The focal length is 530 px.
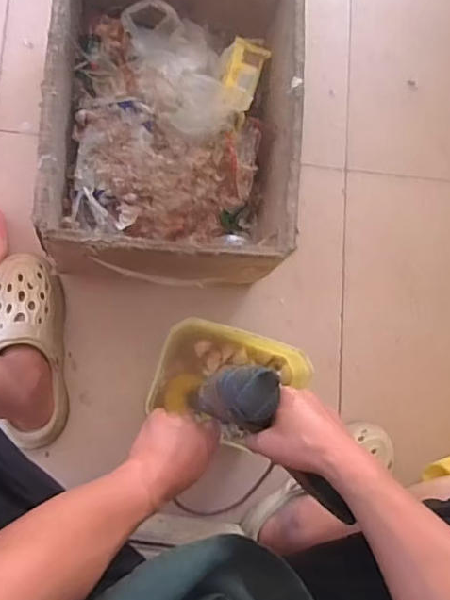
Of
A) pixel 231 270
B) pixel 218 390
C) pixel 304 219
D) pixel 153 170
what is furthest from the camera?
pixel 304 219

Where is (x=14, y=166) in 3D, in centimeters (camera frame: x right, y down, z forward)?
(-33.6, -21.2, 83.5)

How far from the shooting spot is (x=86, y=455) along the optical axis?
2.586 ft

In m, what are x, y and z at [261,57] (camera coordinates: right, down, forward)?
(0.056, -0.378, 0.850)

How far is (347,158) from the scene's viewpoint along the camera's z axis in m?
0.932

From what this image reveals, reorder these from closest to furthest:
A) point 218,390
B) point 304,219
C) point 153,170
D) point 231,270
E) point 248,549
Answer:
point 248,549
point 218,390
point 231,270
point 153,170
point 304,219

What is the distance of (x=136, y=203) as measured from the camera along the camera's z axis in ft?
2.548

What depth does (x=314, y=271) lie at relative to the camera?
0.885 metres

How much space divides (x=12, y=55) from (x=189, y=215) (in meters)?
0.404

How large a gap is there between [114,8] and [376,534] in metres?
0.791

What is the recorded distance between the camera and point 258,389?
51.5 centimetres

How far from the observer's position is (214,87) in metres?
0.781

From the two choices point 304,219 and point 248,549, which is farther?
point 304,219

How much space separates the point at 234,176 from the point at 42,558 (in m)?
0.610

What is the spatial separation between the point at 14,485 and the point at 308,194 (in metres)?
0.672

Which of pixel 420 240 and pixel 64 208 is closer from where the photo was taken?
pixel 64 208

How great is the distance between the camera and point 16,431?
2.424 feet

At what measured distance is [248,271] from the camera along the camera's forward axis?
27.93 inches

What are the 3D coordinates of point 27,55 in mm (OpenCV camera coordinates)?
(-323, -398, 864)

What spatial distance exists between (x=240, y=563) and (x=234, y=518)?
0.370m

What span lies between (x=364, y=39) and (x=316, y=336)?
0.538 meters

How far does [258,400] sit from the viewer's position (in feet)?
1.688

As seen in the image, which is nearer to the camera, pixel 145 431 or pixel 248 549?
pixel 248 549
